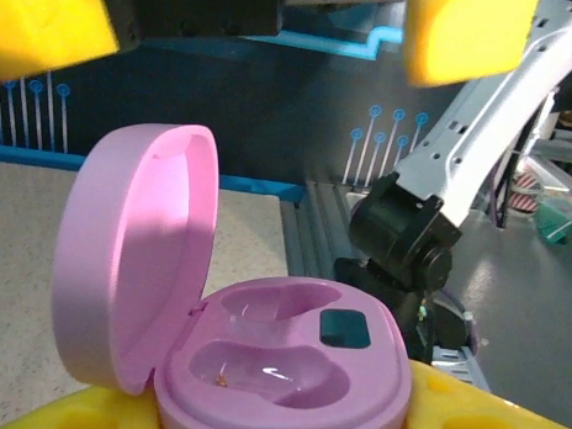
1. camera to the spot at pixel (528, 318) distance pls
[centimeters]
55.3 cm.
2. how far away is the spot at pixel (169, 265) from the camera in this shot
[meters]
0.087 m.
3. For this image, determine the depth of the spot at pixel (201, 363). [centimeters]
7.1 cm.
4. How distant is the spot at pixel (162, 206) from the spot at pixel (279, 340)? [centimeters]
3.1 cm.
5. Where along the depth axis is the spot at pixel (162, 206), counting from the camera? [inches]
3.3 in.
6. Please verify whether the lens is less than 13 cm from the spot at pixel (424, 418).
Yep.
